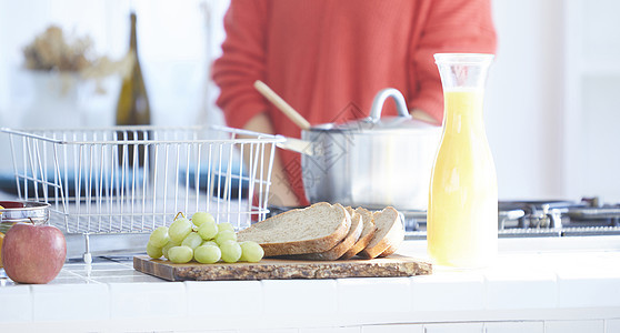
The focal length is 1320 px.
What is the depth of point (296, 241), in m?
1.431
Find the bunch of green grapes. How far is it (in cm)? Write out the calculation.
Pixel: (200, 242)
Endpoints: (149, 238), (261, 248)
Apparent span = √((261 − 149)² + (248 − 238)²) = 112 px
True span ≈ 12.1 cm
Depth = focal length × true span / apparent span = 1320 × 12.1 / 112 = 142.6 cm
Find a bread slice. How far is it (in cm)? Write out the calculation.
Pixel: (300, 230)
Endpoints: (239, 241), (350, 221)
Apparent span = √((350 − 239)² + (241 − 221)²) = 113 px
True span ≈ 12.5 cm
Depth = focal length × true span / apparent span = 1320 × 12.5 / 113 = 146.0 cm
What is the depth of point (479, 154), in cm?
145.8
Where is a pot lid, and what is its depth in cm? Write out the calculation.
Pixel: (383, 121)
Endpoints: (312, 127), (439, 127)
Apparent span = 439 − 312 = 127 px
True span ≈ 16.5 cm
Depth = focal length × true span / apparent span = 1320 × 16.5 / 127 = 171.5 cm
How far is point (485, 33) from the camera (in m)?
2.585
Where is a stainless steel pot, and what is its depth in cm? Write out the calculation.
Pixel: (370, 159)
Endpoints: (302, 167), (436, 151)
Apparent span = √((436 − 302)² + (167 − 151)²) = 135 px
True span ≈ 17.4 cm
Depth = focal length × true span / apparent span = 1320 × 17.4 / 135 = 170.1 cm
